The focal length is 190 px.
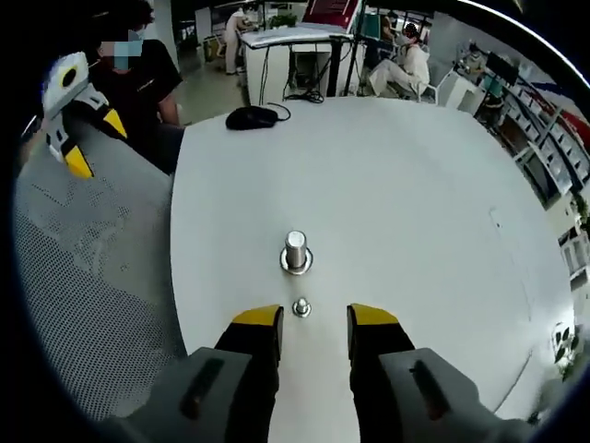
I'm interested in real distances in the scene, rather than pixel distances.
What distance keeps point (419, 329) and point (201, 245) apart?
30.8cm

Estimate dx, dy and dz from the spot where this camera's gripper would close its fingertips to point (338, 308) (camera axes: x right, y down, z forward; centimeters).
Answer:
(2.6, 4.4, 7.7)

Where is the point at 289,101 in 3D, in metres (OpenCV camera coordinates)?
(-0.043, -0.309, 0.437)

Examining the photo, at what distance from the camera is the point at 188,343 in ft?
0.548

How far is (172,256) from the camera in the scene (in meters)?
0.222

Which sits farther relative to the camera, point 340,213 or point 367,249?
point 340,213

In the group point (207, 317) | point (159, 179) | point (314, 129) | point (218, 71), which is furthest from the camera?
point (218, 71)

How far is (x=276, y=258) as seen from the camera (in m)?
0.232

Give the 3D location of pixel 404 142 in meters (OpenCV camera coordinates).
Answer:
(0.220, -0.177, 0.374)

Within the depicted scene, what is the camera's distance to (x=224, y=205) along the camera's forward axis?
0.268 metres

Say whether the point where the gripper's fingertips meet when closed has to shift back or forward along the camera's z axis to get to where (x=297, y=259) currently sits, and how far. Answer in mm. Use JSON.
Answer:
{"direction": "forward", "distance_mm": 65}

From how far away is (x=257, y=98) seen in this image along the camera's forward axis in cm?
173.8

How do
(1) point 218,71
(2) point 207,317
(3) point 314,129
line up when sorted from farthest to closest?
(1) point 218,71, (3) point 314,129, (2) point 207,317

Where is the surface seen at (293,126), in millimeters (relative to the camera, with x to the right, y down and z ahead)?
(-26, -196, 371)

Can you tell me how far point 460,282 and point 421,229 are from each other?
110mm

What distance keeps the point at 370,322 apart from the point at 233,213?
0.230m

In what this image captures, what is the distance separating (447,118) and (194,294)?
2.856 feet

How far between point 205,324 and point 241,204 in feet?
0.561

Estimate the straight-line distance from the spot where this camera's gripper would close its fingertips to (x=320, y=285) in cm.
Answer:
9.2

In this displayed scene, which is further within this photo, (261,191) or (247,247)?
(261,191)

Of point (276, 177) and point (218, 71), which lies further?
point (218, 71)

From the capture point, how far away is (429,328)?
18.8 cm

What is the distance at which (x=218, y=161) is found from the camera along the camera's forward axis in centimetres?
31.4

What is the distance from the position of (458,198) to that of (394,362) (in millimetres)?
383

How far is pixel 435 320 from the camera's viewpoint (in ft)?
0.633

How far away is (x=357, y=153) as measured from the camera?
337 millimetres

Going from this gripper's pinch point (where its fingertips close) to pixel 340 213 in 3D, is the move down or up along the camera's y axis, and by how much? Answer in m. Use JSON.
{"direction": "up", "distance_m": 0.066}
